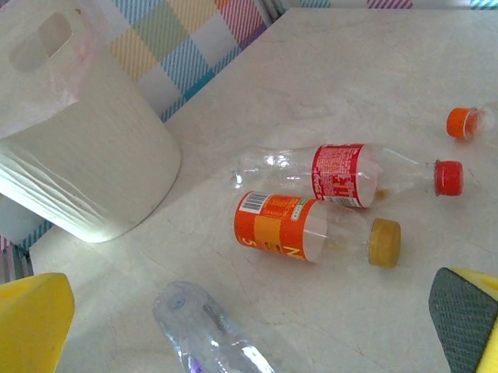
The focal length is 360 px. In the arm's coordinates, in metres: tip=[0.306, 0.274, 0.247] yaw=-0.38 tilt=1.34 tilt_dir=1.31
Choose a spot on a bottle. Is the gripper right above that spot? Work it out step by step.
Bottle: pixel (356, 175)
Going straight down, the gripper lands: below the picture
Offset right in the picture ~ 0.025 m
Offset up in the picture ~ 0.189 m
Picture right, in the arm's axes = (cos(yaw), sin(yaw)) = (cos(-0.38), sin(-0.38)) = (0.929, -0.371)
Picture up, in the arm's axes = (-sin(yaw), cos(yaw)) = (0.371, 0.929)
Move = offset right * picture right + offset up * picture up = 0.025 * (0.929, -0.371) + 0.189 * (0.371, 0.929) = (0.093, 0.166) m
Target = tip + move = (0.306, 0.274) + (0.093, 0.166) = (0.399, 0.440) m
Distance to move = sqrt(0.093**2 + 0.166**2) = 0.190 m
Lined up (within 0.02 m)? 0.190 >= 0.02, so no
